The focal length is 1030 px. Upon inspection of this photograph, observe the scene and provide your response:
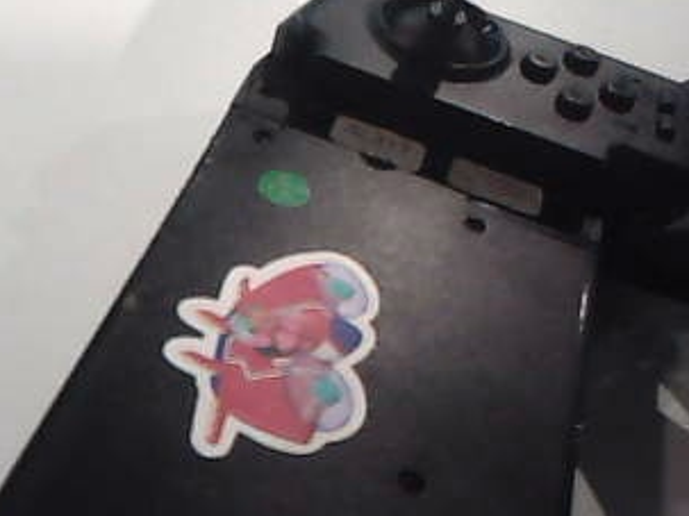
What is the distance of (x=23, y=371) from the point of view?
0.18m

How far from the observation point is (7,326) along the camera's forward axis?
0.19 metres

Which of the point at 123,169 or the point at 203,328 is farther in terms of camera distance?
the point at 123,169

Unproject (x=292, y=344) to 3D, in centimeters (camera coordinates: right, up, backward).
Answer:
(-0.9, -1.4, -17.0)

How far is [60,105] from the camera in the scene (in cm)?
23.3

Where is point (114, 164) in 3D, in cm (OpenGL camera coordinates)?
(-5.1, 2.1, -22.6)

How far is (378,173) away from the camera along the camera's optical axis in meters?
0.21

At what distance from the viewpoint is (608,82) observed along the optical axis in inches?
9.08

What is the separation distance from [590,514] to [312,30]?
0.11 meters

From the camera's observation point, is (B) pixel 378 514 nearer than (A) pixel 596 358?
Yes

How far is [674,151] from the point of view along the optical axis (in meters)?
0.22

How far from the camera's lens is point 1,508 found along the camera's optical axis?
134 mm

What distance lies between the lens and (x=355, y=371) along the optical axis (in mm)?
170

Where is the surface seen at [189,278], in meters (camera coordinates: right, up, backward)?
(-0.026, -0.003, -0.173)

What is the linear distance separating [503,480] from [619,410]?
7.1cm

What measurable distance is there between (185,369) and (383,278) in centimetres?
4.4

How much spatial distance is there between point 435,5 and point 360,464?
0.11m

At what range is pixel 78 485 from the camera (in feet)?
0.46

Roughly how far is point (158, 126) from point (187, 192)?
0.06 meters

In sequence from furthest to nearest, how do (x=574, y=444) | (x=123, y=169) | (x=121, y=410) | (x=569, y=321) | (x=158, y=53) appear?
(x=158, y=53)
(x=123, y=169)
(x=569, y=321)
(x=574, y=444)
(x=121, y=410)

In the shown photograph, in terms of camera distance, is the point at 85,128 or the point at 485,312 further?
the point at 85,128

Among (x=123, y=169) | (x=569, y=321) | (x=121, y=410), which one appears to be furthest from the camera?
(x=123, y=169)

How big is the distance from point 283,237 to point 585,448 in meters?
0.08
